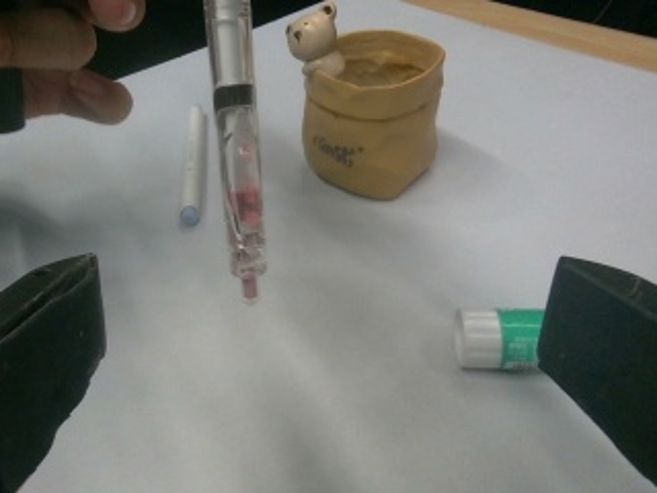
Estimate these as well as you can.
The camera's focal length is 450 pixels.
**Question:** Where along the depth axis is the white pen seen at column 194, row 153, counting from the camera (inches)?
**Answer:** 13.2 in

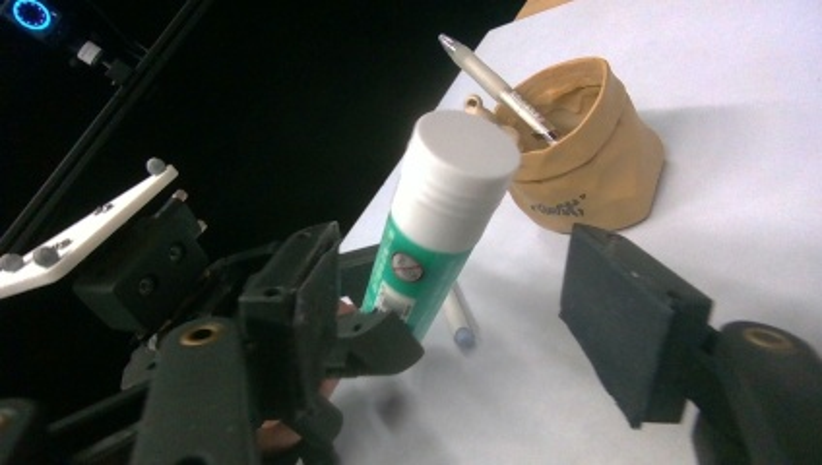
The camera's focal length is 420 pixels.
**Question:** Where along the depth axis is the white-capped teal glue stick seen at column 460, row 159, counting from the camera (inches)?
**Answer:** 3.5 in

